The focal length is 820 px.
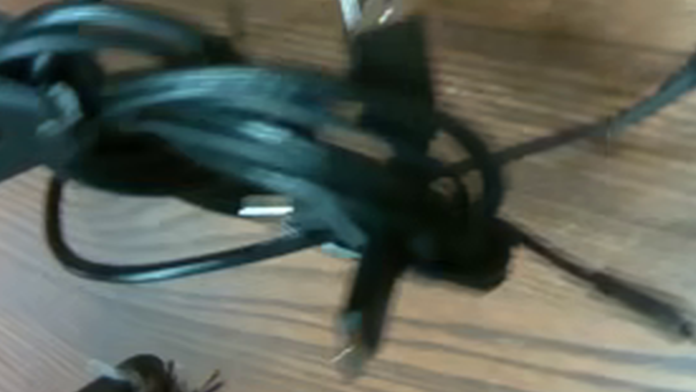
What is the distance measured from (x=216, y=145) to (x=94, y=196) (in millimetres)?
304

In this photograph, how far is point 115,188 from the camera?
19.3 cm

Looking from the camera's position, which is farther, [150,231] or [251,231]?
[150,231]

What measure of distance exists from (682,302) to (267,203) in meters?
0.132

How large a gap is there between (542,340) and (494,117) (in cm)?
7.7

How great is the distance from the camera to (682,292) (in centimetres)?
23.5

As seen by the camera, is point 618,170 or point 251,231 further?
point 251,231

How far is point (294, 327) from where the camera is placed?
14.53 inches

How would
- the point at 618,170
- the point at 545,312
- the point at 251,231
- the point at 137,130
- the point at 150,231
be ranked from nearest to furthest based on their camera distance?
the point at 137,130 < the point at 618,170 < the point at 545,312 < the point at 251,231 < the point at 150,231

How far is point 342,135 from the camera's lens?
16.4 cm

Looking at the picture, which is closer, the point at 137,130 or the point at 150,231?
the point at 137,130

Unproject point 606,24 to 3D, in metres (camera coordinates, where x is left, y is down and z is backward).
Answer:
(-0.075, -0.050, -0.229)

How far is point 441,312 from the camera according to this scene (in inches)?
12.07

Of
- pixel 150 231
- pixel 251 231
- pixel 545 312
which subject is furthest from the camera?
pixel 150 231

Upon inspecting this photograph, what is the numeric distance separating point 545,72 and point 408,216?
0.104 m

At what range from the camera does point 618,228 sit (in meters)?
0.245

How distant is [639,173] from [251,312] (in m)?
0.206

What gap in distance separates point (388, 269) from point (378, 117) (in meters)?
0.030

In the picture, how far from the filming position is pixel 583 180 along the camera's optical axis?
0.249 meters

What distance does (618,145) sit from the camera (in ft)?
0.779

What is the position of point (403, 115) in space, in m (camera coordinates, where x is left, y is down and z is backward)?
(-0.011, -0.016, -0.166)

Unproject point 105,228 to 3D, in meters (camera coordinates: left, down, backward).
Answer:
(0.120, 0.015, -0.457)

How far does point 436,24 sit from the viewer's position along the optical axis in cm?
27.3
